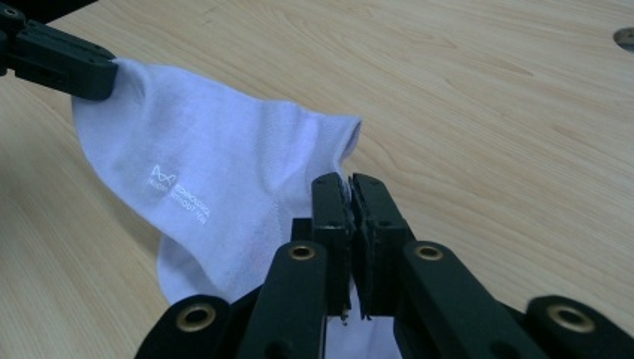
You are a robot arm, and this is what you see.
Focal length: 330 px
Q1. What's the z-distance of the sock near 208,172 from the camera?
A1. Its depth is about 15.7 centimeters.

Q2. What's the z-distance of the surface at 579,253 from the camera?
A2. Its depth is about 18.9 centimeters.

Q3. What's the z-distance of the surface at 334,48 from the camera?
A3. Its depth is about 32.3 centimeters.

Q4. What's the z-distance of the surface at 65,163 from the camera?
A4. Its depth is about 25.7 centimeters.

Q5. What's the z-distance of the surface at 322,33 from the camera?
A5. Its depth is about 34.1 centimeters.

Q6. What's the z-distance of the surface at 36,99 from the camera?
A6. Its depth is about 30.8 centimeters.

